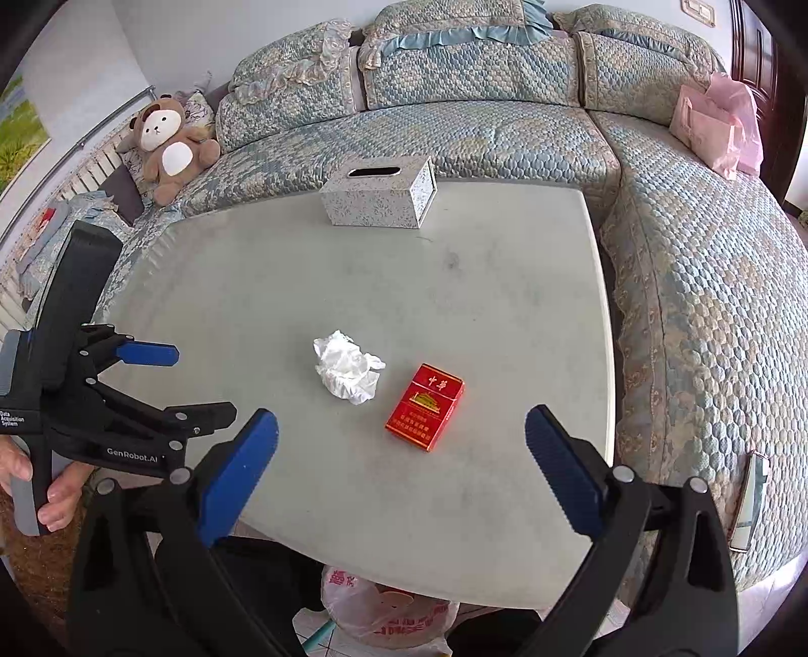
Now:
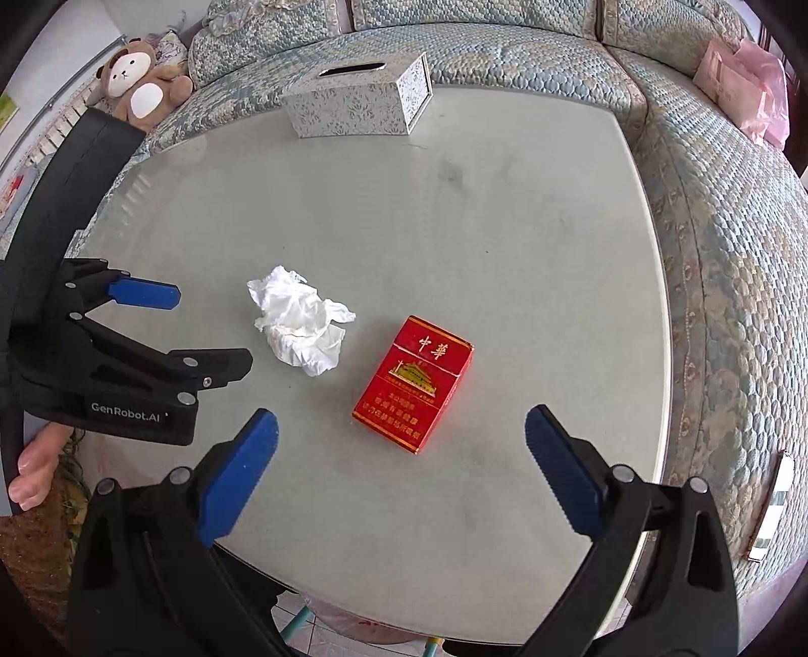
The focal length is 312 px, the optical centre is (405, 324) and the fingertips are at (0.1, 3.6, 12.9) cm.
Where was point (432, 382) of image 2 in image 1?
[437, 404]
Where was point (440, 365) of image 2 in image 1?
[442, 394]
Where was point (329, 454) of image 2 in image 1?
[366, 455]
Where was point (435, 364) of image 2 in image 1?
[439, 393]
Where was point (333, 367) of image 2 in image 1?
[371, 398]
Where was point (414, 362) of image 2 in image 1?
[426, 392]
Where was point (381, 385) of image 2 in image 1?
[404, 407]
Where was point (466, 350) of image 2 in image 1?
[459, 384]
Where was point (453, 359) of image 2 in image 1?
[451, 390]
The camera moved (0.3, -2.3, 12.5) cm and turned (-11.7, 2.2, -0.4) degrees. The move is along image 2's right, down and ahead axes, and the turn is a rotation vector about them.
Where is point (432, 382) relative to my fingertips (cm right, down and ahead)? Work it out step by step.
Same point in image 1: (437, 404)
Lens distortion: small
Corrected for the turn = (437, 404) rotated by (11.7, -2.2, 0.4) degrees = (424, 339)
Parallax in y = 339 - 382 = -43 px
Pixels from centre = 339 - 324 = 15 px
Depth = (focal length * move down - pixels from centre * move ahead) / parallax = (312 * (-2.3) - 15 * 12.5) / (-43) = (-717.6 - 187.5) / (-43) = -905.1 / (-43) = 21.0 cm
Right of the camera = (x - centre x) * depth / focal length = (432 - 405) * 21.0 / 312 = 1.8 cm
Down from the camera = (y - centre y) * depth / focal length = (382 - 324) * 21.0 / 312 = 3.9 cm
Offset = (right, down, depth) - fingertips = (1.8, 3.9, 21.0) - (0.1, 3.6, 12.9) = (1.7, 0.3, 8.1) cm
Between the fingers? no
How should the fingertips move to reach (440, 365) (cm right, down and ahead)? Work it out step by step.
Same point in image 1: (442, 394)
Lens distortion: small
Corrected for the turn = (442, 394) rotated by (11.7, -2.2, 0.4) degrees = (429, 329)
Parallax in y = 329 - 365 = -36 px
Pixels from centre = 329 - 324 = 5 px
Depth = (focal length * move down - pixels from centre * move ahead) / parallax = (312 * (-2.3) - 5 * 12.5) / (-36) = (-717.6 - 62.5) / (-36) = -780.1 / (-36) = 21.7 cm
Right of the camera = (x - centre x) * depth / focal length = (440 - 405) * 21.7 / 312 = 2.4 cm
Down from the camera = (y - centre y) * depth / focal length = (365 - 324) * 21.7 / 312 = 2.9 cm
Offset = (right, down, depth) - fingertips = (2.4, 2.9, 21.7) - (0.1, 3.6, 12.9) = (2.3, -0.7, 8.8) cm
Between the fingers? no
